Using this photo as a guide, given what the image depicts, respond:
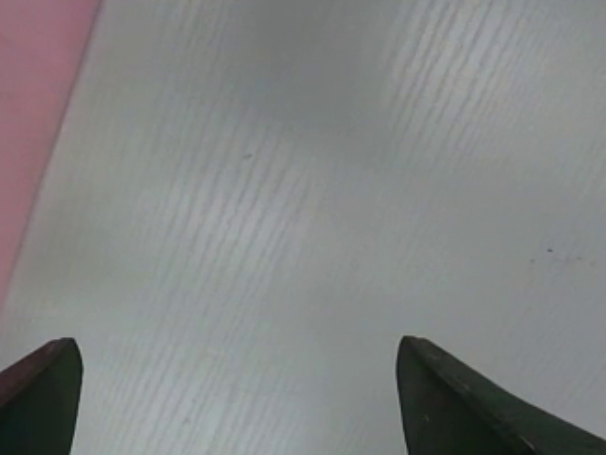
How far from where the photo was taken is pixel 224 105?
11.16 inches

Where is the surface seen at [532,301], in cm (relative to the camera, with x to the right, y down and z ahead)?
(9.6, 3.1, 31.3)

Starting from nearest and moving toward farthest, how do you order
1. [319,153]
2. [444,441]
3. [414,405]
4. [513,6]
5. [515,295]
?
[444,441], [414,405], [513,6], [319,153], [515,295]

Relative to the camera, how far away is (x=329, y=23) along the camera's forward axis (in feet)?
0.887

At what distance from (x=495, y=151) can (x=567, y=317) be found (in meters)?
0.082

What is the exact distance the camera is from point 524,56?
0.274 meters

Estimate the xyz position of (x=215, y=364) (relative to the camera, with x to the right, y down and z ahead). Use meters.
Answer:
(-0.041, 0.063, 0.331)

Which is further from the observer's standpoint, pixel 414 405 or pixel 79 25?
pixel 79 25

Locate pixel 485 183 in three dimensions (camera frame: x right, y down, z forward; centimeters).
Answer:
(7.1, -1.7, 29.4)

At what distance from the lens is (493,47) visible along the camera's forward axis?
273 mm

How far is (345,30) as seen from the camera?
0.272 m

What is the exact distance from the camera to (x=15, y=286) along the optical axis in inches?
12.51

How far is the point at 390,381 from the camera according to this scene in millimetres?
332

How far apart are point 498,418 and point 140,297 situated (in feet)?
0.786

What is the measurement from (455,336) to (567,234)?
0.207 feet

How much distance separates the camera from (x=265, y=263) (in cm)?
31.0

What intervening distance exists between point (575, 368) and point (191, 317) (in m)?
0.171

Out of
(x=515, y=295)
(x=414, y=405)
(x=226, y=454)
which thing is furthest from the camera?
(x=226, y=454)

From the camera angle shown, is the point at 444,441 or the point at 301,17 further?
the point at 301,17

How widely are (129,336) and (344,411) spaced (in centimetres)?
10.6

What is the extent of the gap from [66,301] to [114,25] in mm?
125

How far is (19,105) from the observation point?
0.282 meters

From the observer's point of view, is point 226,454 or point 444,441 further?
point 226,454
